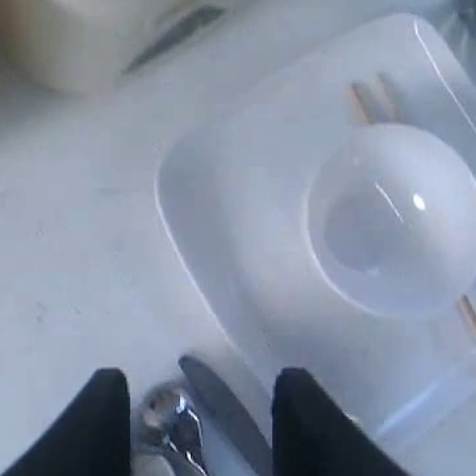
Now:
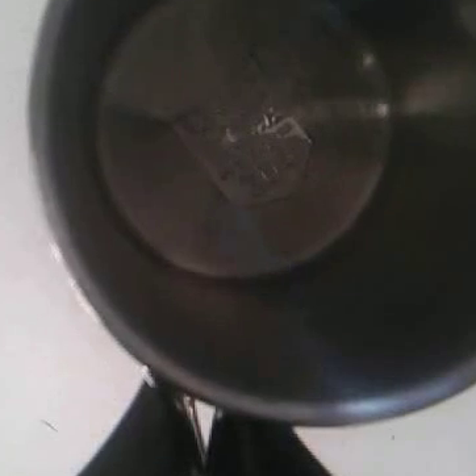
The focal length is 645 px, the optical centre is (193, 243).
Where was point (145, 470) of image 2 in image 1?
on the gripper
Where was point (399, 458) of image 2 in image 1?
out of view
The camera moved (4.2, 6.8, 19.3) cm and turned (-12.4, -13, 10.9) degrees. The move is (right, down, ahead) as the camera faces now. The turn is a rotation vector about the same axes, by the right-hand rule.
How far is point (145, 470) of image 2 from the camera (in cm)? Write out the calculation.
In image 1: it moves with the camera, so can't triangulate
Estimated depth ≈ 8.2 cm
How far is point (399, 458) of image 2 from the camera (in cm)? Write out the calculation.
In image 1: out of view, so can't triangulate
Estimated depth ≈ 18.8 cm
